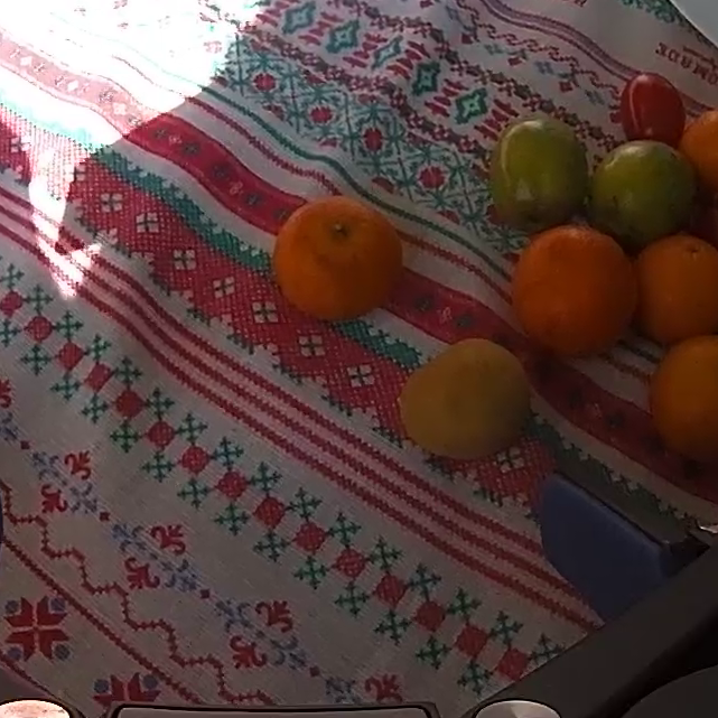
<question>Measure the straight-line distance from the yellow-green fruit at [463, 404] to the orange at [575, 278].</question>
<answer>4.3 centimetres or so.</answer>
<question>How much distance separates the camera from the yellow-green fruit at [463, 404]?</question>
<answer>I'd estimate 18.1 centimetres.</answer>
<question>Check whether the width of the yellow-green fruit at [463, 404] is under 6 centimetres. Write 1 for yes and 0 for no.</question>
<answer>1</answer>
